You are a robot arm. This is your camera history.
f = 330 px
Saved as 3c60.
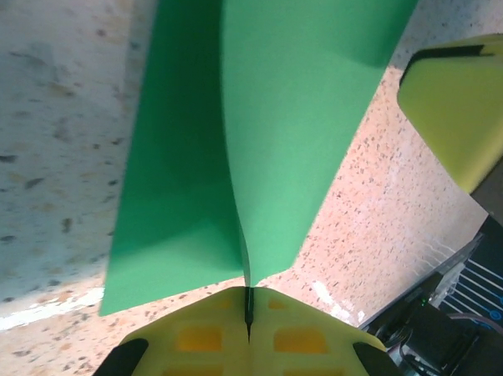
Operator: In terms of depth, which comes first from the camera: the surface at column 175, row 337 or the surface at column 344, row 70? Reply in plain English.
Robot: Going with the surface at column 175, row 337.
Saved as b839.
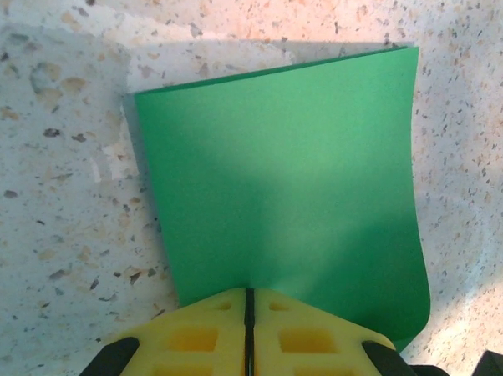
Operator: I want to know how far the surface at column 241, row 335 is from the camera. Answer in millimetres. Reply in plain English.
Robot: It's 64 mm away.
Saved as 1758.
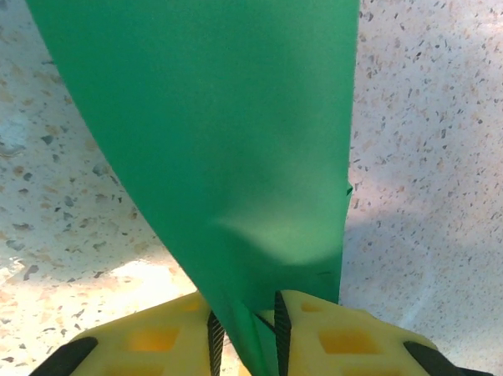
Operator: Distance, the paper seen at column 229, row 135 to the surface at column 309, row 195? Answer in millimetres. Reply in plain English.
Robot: They're about 41 mm apart.
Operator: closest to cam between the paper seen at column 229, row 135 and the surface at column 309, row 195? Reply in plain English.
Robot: The paper seen at column 229, row 135.
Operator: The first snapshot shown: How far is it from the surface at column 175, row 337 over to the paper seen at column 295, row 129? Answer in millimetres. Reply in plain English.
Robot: My estimate is 80 mm.
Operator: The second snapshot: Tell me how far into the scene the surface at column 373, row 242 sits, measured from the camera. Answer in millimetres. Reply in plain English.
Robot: Its depth is about 120 mm.
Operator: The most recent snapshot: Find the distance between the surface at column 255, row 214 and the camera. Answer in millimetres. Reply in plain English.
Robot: 112 mm or so.
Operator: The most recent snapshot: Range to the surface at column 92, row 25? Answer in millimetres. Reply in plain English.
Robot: About 72 mm from the camera.
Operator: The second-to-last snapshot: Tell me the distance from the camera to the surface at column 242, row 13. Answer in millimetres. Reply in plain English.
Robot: The surface at column 242, row 13 sits about 76 mm away.
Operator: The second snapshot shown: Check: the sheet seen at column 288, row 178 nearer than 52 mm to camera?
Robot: No.
